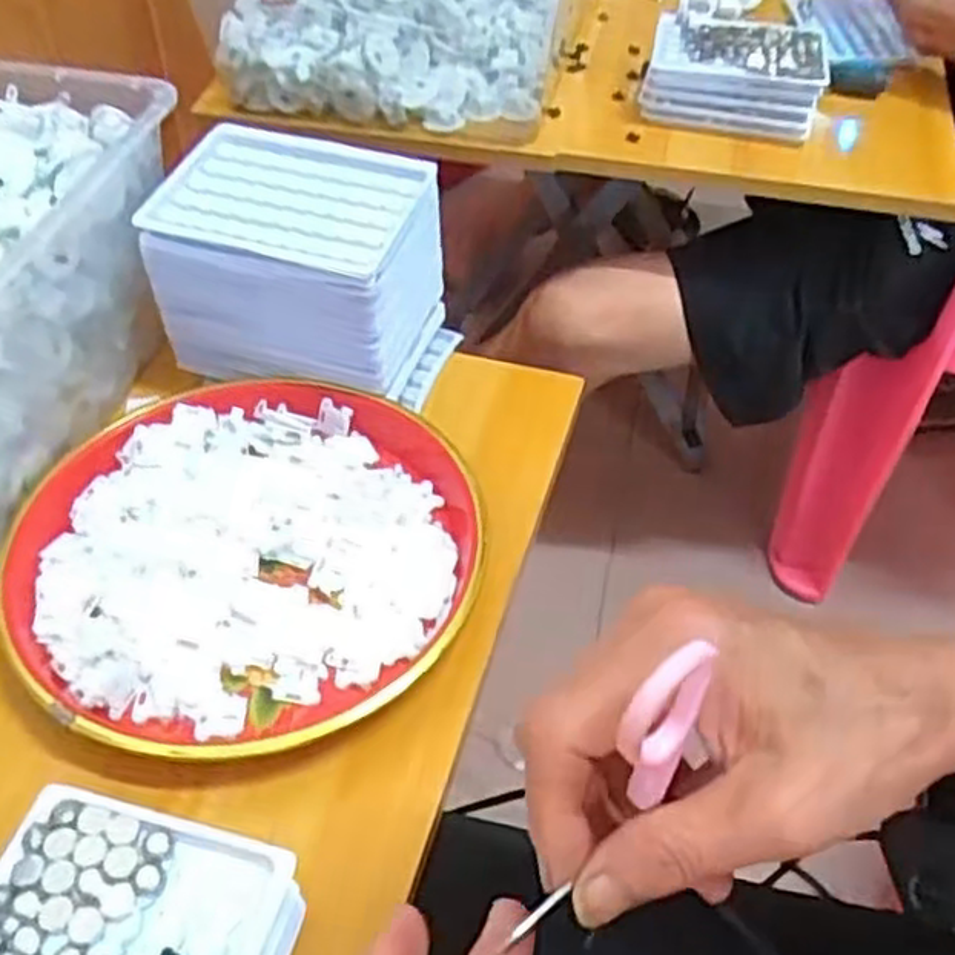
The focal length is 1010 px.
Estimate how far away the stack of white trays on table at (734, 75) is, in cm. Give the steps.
Edge pixels: (647, 62), (826, 87)
Physical size ≈ 14.2 cm
Size in pixels = √((826 - 647)² + (87 - 62)²) = 181 px
Depth = focal length × physical size / size in pixels = 1010 × 14.2 / 181 = 79.2 cm
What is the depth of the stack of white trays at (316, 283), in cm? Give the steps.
Edge pixels: (143, 265), (441, 265)
Physical size ≈ 16.4 cm
Size in pixels = 441 - 143 = 298 px
Depth = focal length × physical size / size in pixels = 1010 × 16.4 / 298 = 55.6 cm
